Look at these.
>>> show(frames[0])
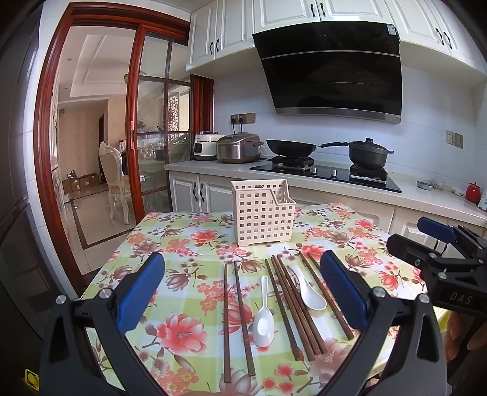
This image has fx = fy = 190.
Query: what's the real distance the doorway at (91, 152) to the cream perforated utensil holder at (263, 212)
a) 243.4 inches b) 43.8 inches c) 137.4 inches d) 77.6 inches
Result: a) 243.4 inches
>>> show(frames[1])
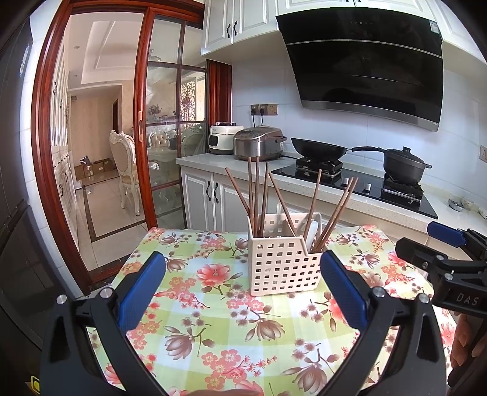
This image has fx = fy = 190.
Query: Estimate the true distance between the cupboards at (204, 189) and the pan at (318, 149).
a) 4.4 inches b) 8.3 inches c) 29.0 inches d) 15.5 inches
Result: c) 29.0 inches
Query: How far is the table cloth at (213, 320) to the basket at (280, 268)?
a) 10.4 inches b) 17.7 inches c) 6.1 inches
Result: c) 6.1 inches
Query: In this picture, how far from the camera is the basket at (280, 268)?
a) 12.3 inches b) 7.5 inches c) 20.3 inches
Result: a) 12.3 inches
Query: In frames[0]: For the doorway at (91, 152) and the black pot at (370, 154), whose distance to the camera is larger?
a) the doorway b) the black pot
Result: a) the doorway
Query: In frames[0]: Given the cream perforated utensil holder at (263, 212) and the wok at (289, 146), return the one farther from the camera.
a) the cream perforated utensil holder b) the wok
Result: b) the wok
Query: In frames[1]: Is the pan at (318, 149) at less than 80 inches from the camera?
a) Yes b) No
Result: a) Yes
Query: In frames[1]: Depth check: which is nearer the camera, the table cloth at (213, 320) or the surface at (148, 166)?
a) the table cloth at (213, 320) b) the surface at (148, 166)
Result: a) the table cloth at (213, 320)
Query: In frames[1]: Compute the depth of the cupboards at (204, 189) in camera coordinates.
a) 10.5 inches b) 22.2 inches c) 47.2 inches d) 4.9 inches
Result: c) 47.2 inches
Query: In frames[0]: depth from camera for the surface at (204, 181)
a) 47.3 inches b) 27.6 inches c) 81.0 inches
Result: a) 47.3 inches
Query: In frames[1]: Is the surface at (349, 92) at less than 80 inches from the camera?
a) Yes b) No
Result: a) Yes
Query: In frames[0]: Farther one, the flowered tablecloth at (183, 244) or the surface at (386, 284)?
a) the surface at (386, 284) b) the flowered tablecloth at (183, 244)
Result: b) the flowered tablecloth at (183, 244)
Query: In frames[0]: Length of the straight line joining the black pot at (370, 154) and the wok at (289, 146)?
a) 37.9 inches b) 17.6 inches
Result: b) 17.6 inches
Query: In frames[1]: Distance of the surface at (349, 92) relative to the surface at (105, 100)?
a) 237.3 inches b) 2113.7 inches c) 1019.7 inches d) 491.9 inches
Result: a) 237.3 inches
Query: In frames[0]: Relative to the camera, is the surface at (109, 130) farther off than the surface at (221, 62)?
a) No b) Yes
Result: b) Yes
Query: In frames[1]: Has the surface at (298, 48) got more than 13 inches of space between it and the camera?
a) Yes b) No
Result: a) Yes
